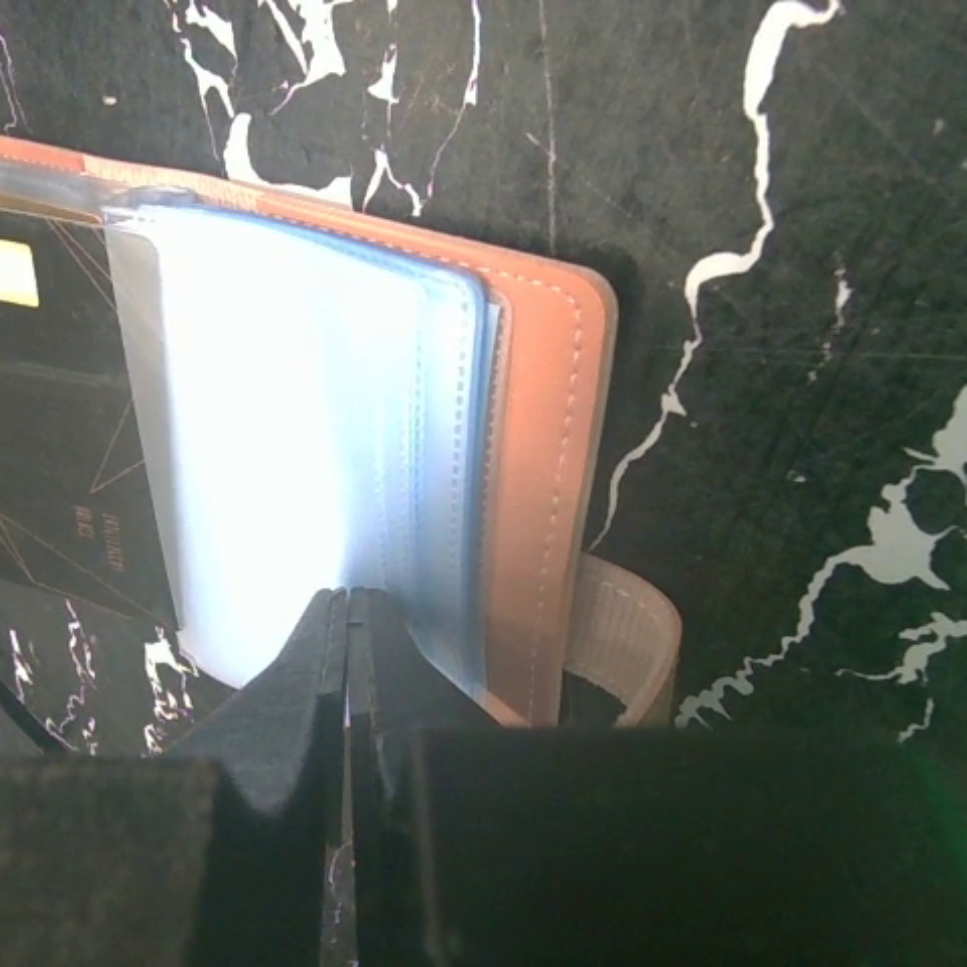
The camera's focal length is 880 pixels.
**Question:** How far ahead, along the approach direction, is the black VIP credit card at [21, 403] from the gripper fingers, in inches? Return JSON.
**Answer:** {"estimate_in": 1.4}

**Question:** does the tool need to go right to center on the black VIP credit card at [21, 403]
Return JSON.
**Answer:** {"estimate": false}

